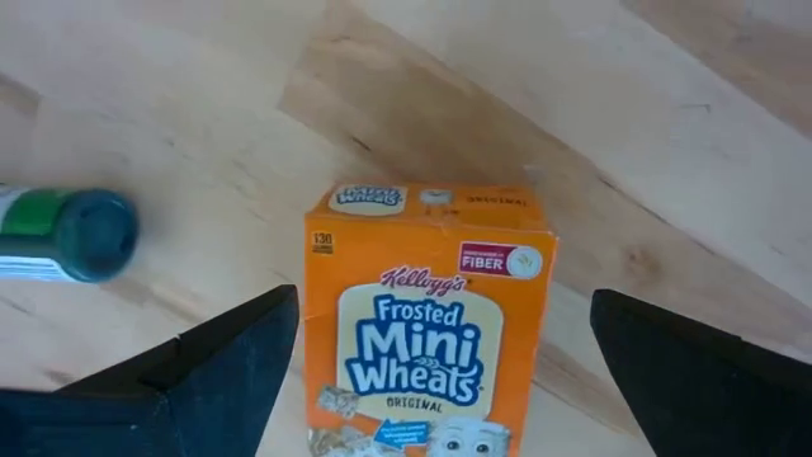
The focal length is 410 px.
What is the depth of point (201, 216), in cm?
16.4
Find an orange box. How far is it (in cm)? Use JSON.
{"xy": [429, 255], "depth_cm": 11.7}
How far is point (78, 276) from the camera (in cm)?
14.0
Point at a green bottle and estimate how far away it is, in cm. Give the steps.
Location: (69, 229)
Endpoints: (66, 280), (70, 191)
Size in pixels = √((70 - 66)² + (280 - 191)²) = 89 px
True size ≈ 3.1 cm
Distance from the camera = focal length × true size / size in pixels = 410 × 3.1 / 89 = 14.3 cm
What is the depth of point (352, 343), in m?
0.13
